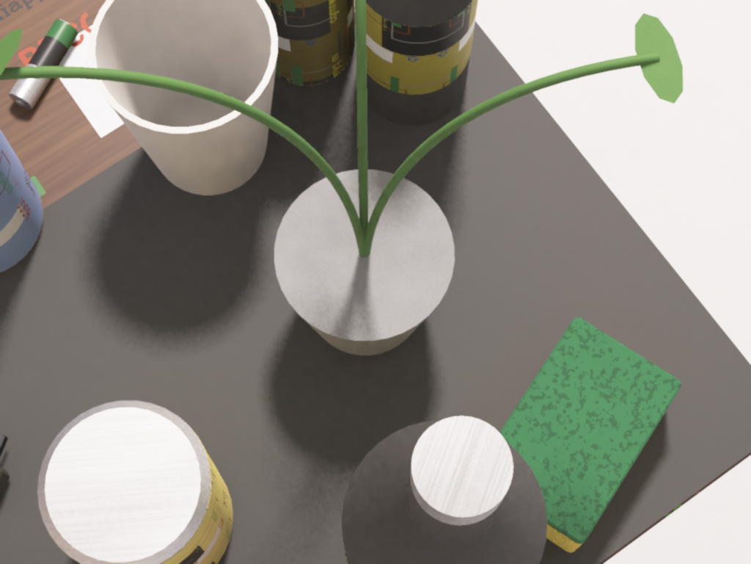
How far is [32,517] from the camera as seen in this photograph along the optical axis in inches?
28.58

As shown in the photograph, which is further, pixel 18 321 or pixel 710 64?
pixel 710 64

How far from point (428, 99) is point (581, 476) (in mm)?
210

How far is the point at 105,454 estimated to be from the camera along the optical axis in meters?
0.624

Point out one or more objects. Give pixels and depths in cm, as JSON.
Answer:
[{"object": "can", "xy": [133, 489], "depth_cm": 62.0}, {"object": "sponge", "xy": [587, 426], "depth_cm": 69.9}]

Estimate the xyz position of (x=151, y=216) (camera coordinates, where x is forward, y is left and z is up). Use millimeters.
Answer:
(773, 118, 35)

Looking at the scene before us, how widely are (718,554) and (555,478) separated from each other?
2.557 feet

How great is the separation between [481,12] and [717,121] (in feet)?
0.911

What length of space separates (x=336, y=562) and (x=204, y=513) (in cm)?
11.9

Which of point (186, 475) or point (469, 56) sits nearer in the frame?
point (186, 475)

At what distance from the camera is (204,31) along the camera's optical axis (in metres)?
0.738

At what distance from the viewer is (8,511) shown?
727 mm

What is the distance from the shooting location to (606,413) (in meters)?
0.701

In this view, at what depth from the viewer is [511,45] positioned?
1571 millimetres

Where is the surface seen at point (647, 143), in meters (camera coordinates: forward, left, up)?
(1.538, -0.286, 0.145)

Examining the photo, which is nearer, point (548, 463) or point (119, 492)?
point (119, 492)

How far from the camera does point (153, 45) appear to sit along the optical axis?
2.409ft

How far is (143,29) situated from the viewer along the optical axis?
2.355ft
